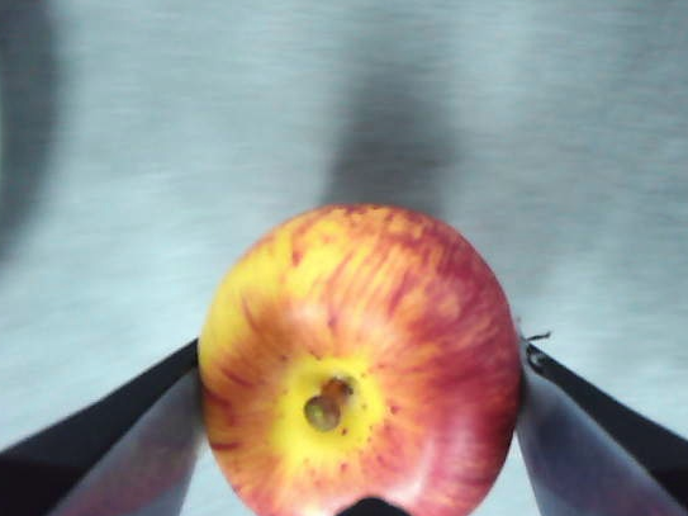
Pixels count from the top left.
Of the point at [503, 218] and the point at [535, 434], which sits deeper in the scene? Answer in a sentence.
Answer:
The point at [503, 218] is further away.
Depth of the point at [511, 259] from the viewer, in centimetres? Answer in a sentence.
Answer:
I'd say 17.0 cm.
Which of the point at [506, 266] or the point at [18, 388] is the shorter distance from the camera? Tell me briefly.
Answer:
The point at [506, 266], it seems.
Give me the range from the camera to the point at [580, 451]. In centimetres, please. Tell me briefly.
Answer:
9.9 cm from the camera.
